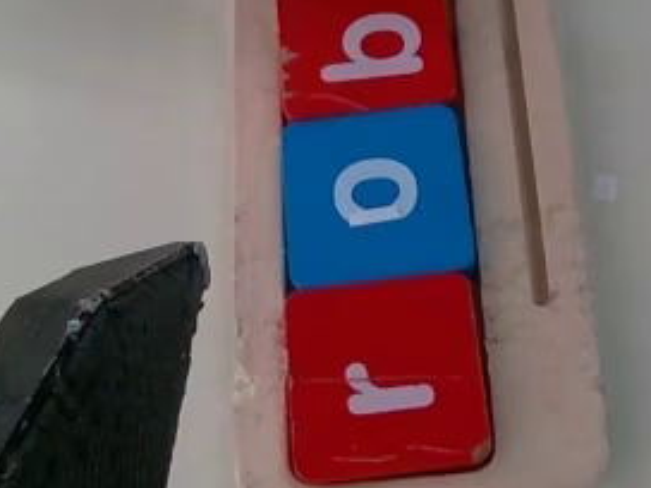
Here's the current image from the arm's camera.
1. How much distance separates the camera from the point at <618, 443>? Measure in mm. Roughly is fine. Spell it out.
one hundred fifty millimetres
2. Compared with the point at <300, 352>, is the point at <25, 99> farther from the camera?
yes
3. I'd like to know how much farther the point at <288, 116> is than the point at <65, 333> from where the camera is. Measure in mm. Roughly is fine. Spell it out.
eighty-nine millimetres
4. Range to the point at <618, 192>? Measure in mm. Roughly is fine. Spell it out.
one hundred sixty-three millimetres
